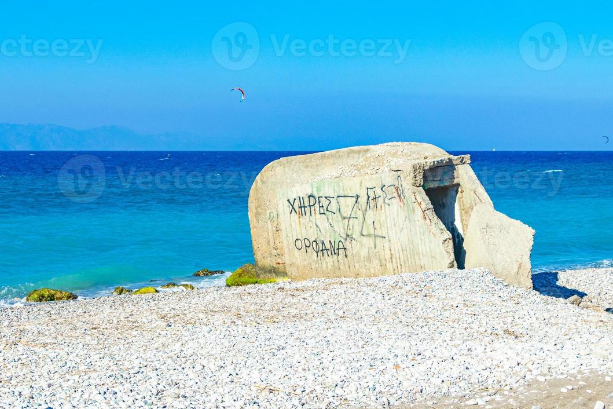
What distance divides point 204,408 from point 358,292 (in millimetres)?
5264

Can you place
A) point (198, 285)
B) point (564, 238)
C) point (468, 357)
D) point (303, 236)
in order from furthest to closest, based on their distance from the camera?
point (564, 238) → point (198, 285) → point (303, 236) → point (468, 357)

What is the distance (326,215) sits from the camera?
13.5 metres

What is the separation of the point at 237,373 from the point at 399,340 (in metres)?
2.11

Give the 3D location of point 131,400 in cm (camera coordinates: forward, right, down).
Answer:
(648, -157, 175)

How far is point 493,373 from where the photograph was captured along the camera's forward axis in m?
7.19

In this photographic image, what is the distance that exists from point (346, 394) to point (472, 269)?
583 cm

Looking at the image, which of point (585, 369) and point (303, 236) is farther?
point (303, 236)

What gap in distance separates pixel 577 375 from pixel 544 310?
9.79 ft

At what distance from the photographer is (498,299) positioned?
34.5 ft

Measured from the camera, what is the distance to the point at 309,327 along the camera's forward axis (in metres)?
9.28

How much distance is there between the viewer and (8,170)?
6264cm

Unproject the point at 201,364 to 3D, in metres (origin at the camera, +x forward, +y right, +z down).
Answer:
(7.59, -1.09, 1.66)

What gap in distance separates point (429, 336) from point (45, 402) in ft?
14.2

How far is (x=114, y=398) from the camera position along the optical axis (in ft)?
21.4

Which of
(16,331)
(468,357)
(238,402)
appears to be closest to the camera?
(238,402)

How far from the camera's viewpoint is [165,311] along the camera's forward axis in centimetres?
1080

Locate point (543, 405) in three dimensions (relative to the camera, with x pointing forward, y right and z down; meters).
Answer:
(6.28, 2.00, 1.70)

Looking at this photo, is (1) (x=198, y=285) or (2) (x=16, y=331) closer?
(2) (x=16, y=331)

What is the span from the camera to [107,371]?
740cm

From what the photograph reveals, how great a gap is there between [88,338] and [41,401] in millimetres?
2678

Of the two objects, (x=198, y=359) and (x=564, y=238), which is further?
(x=564, y=238)

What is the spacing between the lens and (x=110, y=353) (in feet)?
26.8
